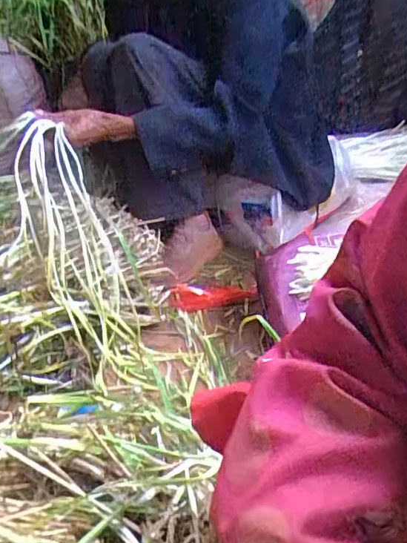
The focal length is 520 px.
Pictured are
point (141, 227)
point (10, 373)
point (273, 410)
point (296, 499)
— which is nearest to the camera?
point (296, 499)

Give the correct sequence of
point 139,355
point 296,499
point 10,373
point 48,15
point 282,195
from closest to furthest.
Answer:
1. point 296,499
2. point 10,373
3. point 139,355
4. point 282,195
5. point 48,15

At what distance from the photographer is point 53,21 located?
4.392 ft

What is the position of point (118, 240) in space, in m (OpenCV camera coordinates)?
(-0.159, -0.058, 0.981)

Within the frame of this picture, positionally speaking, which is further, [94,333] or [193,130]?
[193,130]

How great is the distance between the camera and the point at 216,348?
97.3cm

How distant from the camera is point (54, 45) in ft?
4.771

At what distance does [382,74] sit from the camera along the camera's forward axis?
1.892 meters

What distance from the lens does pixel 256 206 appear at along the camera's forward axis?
1211mm

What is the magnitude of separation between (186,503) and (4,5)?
1297 mm

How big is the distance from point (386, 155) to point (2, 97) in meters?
1.157

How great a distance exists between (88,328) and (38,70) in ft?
3.133

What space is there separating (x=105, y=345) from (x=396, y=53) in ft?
5.135

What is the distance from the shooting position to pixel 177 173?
1.252m

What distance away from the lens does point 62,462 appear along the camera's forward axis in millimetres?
560

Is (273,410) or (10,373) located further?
(10,373)

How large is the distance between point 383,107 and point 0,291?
5.250 feet

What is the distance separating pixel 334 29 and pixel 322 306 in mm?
1795

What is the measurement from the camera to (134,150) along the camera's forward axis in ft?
4.030

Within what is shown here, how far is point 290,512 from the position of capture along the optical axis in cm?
23.4

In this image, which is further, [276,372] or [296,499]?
[276,372]

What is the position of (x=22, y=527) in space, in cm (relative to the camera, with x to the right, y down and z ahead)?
(-16.9, 23.9, 47.4)

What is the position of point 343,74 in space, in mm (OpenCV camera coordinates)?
(515, -721, 1922)
